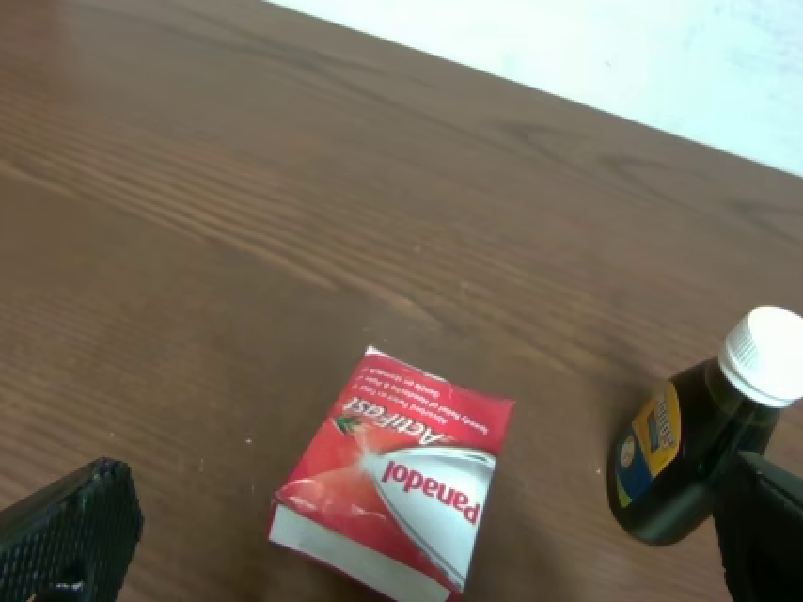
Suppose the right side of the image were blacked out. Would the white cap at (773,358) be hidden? yes
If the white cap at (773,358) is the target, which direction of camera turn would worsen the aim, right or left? left
